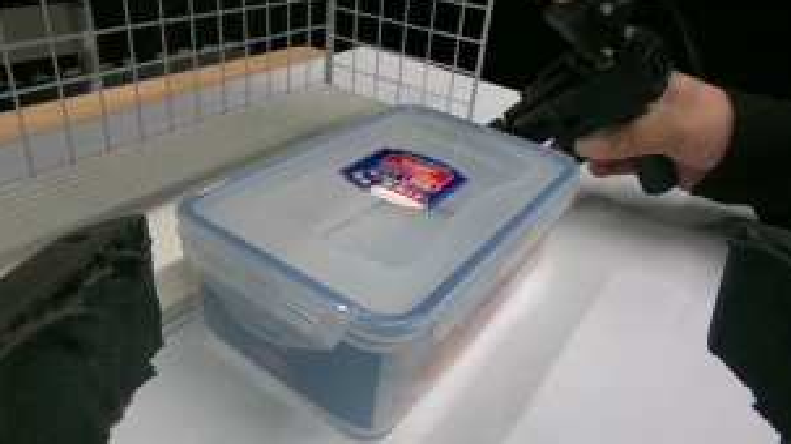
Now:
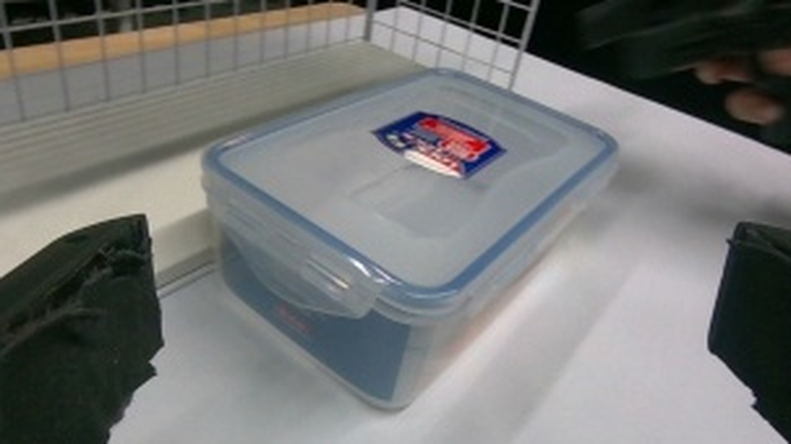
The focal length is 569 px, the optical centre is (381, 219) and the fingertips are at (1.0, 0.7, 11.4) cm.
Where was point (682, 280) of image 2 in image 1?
[649, 295]
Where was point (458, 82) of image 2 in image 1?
[421, 117]
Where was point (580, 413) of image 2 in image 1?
[558, 430]
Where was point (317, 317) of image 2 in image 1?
[294, 352]
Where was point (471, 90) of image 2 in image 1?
[434, 123]
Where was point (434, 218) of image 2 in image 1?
[400, 249]
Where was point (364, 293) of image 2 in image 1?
[333, 326]
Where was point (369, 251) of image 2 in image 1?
[337, 286]
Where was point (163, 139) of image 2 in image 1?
[130, 197]
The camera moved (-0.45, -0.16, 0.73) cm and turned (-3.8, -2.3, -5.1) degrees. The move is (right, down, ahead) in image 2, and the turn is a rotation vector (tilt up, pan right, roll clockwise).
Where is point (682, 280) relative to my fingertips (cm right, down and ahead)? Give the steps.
Match in image 1: (649, 295)
Lens distortion: small, but the shift is too small to rely on once the turn is undone
Depth by eye ≈ 32.4 cm
Right of the camera ≈ 17.3 cm
Down from the camera ≈ 3.5 cm
From the fingertips = (right, down, depth) − fingertips = (17.3, 3.5, 32.4) − (1.0, 0.7, 11.4) = (16.3, 2.8, 21.0) cm
Between the fingers? no
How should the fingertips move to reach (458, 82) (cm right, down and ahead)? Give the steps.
Match in image 1: (421, 117)
Lens distortion: small
With the camera's turn undone = (421, 117) rotated by (3.8, 2.3, 5.1) degrees = (456, 82)
Disparity in x = 456 − 458 = -2 px, too small to triangulate
Depth by eye ≈ 33.9 cm
Right of the camera = (x − centre x) × depth ÷ focal length = (458 − 381) × 33.9 ÷ 569 = 4.6 cm
Down from the camera = (y − centre y) × depth ÷ focal length = (82 − 219) × 33.9 ÷ 569 = -8.2 cm
From the fingertips = (right, down, depth) − fingertips = (4.6, -8.2, 33.9) − (1.0, 0.7, 11.4) = (3.6, -8.9, 22.5) cm
Between the fingers? no
